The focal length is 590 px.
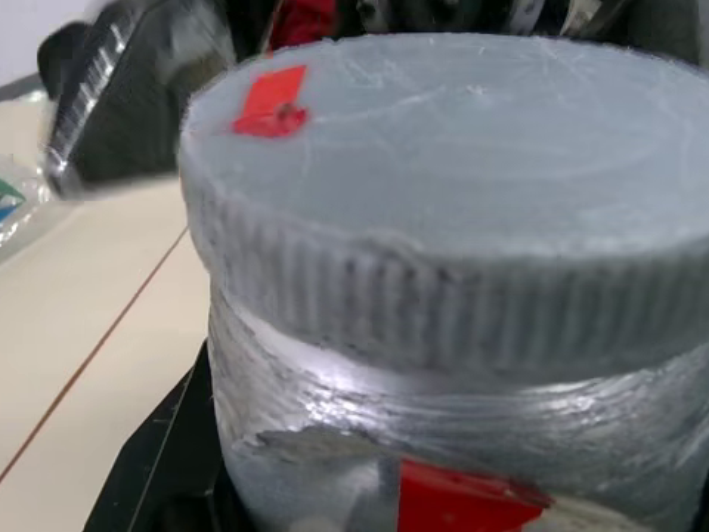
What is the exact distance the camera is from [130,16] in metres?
0.07

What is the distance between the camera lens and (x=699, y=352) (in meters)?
0.05

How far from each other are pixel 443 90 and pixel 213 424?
0.146 ft

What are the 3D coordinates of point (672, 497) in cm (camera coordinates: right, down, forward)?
(3.1, 2.3, 5.6)

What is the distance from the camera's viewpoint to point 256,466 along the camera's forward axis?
58 mm

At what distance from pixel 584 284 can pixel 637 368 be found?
0.034ft

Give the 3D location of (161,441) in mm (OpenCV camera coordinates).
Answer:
(-21, 20, 65)

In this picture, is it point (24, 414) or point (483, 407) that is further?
point (24, 414)

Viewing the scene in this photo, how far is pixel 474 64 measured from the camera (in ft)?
0.21

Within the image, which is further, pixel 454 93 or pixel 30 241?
pixel 30 241

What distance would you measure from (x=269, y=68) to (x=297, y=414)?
37 millimetres

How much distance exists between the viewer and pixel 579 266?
0.158 feet

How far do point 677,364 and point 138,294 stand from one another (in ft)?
1.17

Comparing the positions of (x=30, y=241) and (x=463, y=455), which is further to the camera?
(x=30, y=241)

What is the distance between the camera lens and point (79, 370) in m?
0.31

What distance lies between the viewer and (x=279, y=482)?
0.06 metres

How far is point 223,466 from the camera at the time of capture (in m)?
0.06
